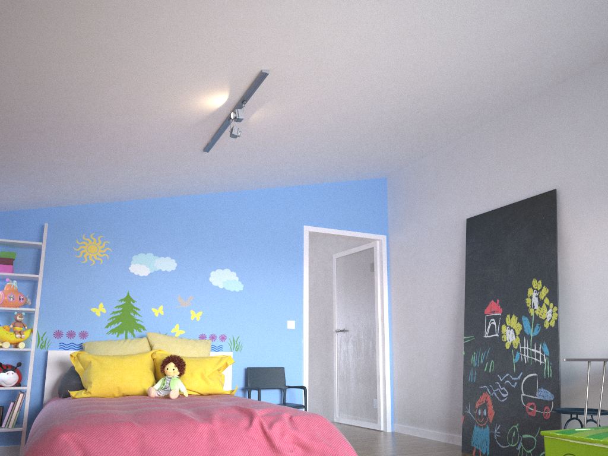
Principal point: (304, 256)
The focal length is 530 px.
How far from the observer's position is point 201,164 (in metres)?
4.19

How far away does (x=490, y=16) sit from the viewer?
2714 mm

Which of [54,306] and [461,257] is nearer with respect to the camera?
[54,306]

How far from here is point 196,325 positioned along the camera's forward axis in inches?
192

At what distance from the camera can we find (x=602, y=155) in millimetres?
3669

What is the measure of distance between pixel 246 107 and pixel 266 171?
1.55 metres

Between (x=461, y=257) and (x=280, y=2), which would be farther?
(x=461, y=257)

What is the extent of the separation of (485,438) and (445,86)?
2.68m

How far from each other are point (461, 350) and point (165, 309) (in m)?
2.71

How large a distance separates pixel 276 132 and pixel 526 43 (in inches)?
67.2

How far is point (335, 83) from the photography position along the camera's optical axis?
315 cm

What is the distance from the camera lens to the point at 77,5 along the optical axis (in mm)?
1959

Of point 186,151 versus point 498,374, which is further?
point 498,374

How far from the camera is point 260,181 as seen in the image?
5.11 m

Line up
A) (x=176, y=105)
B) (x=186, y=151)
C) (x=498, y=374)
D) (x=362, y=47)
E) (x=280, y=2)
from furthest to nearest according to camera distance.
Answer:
(x=498, y=374) > (x=186, y=151) > (x=176, y=105) > (x=362, y=47) > (x=280, y=2)

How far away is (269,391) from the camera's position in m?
5.06

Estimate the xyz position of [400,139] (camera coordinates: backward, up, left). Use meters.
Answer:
(-4.65, 1.04, -0.85)

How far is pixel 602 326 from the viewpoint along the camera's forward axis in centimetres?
356

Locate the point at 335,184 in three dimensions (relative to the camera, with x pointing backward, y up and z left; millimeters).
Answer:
(-5798, 800, -350)

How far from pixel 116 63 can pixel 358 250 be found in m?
4.22

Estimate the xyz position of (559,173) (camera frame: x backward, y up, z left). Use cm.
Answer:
(-398, 63, -193)

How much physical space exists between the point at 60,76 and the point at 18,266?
2.43 m

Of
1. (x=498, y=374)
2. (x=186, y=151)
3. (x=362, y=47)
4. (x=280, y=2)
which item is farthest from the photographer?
(x=498, y=374)
